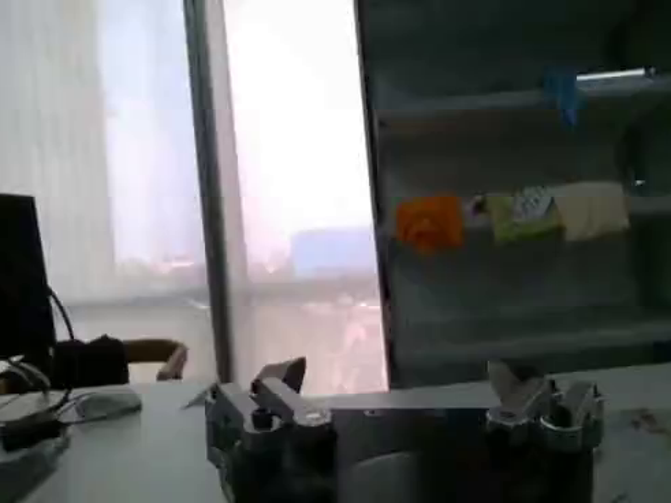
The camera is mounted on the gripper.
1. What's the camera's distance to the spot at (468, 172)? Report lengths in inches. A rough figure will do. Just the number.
64
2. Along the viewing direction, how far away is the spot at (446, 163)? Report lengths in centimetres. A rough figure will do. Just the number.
162
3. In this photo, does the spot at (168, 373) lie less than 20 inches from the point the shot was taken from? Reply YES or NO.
NO
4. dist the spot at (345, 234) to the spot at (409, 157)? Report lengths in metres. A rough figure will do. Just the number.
0.41
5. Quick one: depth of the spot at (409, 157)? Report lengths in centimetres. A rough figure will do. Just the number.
163
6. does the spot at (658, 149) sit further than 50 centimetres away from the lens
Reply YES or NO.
YES
